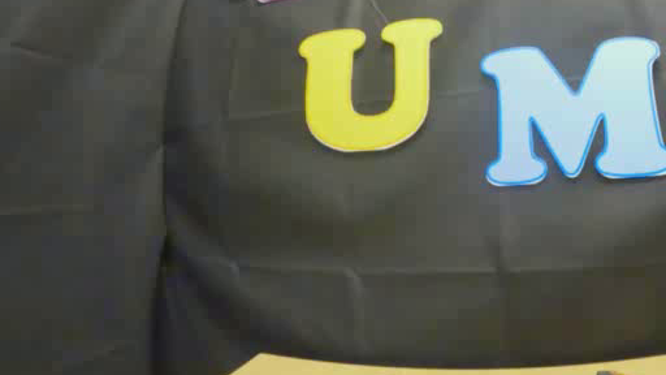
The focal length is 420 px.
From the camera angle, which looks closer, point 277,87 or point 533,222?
point 533,222

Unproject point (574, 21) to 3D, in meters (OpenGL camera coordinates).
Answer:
(0.453, 0.396, -0.677)

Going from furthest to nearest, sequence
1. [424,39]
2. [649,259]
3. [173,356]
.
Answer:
[173,356], [424,39], [649,259]

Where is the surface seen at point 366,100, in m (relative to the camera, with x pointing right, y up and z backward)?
(0.063, 0.206, -0.871)

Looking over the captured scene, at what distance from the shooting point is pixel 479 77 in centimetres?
76.9

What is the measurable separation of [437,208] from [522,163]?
19.3 centimetres

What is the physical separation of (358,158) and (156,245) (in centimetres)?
64.2

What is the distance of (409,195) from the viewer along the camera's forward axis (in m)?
0.816

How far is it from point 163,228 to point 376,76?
0.728 metres

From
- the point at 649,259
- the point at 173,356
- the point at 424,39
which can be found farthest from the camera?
the point at 173,356

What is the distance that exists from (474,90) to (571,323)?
0.568 meters

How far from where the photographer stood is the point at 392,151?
834 millimetres

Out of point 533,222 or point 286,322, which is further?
point 286,322

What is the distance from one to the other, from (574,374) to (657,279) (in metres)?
0.284

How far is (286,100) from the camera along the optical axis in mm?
950

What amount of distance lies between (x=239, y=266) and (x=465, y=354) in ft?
1.832

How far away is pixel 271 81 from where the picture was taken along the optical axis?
97.4 centimetres

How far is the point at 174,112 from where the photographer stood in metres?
1.099

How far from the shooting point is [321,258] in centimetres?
88.7

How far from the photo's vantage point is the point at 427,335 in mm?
788

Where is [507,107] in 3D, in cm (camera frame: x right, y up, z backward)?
(32.4, 17.8, -72.8)

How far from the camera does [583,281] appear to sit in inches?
26.12
